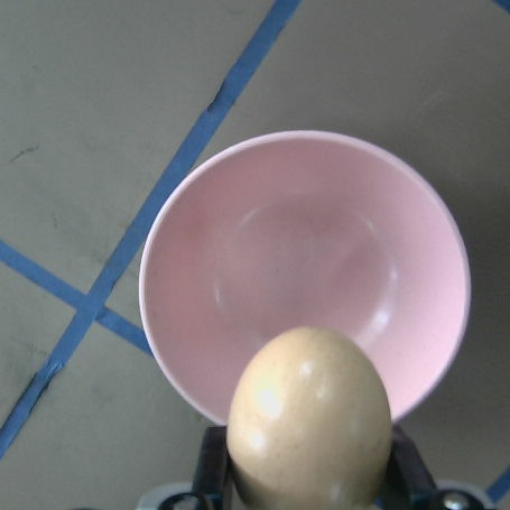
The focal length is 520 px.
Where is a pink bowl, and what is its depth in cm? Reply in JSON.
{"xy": [300, 226], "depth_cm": 25.2}
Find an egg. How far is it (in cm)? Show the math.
Position in the image: (311, 419)
Endpoints: (228, 430), (390, 434)
Apparent size = sqrt((390 - 228)**2 + (434 - 430)**2) = 162 px
Actual size ~ 4.5 cm
Distance = focal length * actual size / apparent size = 520 * 4.5 / 162 = 14.4 cm
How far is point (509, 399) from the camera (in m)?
0.27
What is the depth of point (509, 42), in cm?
23.8
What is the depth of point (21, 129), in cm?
26.2
